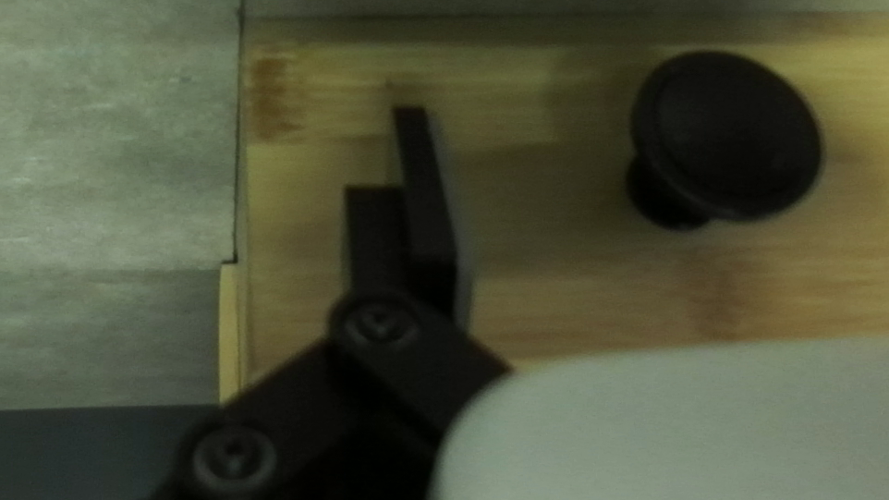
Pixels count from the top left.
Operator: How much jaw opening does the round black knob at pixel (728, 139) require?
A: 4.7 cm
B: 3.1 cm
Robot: B
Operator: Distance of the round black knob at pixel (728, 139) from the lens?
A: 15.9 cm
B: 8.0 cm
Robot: A
